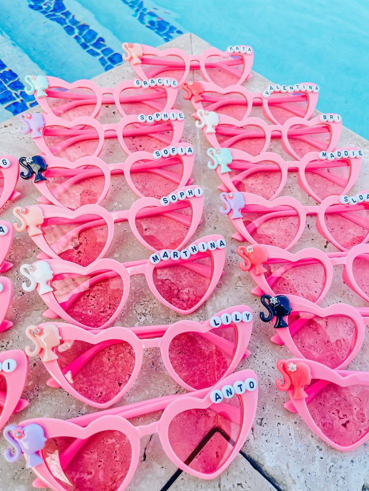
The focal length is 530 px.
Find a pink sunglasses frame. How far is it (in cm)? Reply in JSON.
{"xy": [138, 432], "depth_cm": 31.0}
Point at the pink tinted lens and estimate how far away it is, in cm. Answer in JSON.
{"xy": [89, 461], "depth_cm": 30.8}
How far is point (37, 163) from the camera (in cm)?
39.9
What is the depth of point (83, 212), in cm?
38.4
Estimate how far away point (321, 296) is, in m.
0.377
